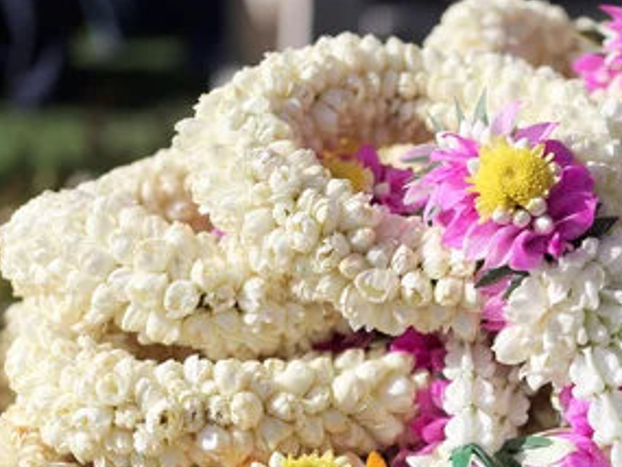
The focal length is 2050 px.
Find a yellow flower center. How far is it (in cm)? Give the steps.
Pixel: (511, 177)
Edges: (474, 190), (553, 162)
Apparent span = √((553 − 474)² + (190 − 162)²) = 84 px
Real span ≈ 2.3 cm
Depth = focal length × real span ÷ apparent span = 2050 × 2.3 ÷ 84 = 56.1 cm
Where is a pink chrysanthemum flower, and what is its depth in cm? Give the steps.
Pixel: (505, 193)
Edges: (426, 169), (594, 217)
Apparent span = √((594 − 426)² + (217 − 169)²) = 175 px
Real span ≈ 4.8 cm
Depth = focal length × real span ÷ apparent span = 2050 × 4.8 ÷ 175 = 56.2 cm
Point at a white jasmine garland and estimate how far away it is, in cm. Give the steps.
Pixel: (204, 404)
Edges: (16, 391), (413, 404)
Apparent span = √((413 − 16)² + (404 − 391)²) = 397 px
Real span ≈ 11.2 cm
Depth = focal length × real span ÷ apparent span = 2050 × 11.2 ÷ 397 = 57.8 cm
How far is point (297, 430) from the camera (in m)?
0.584
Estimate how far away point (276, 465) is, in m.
0.578
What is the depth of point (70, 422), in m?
0.574
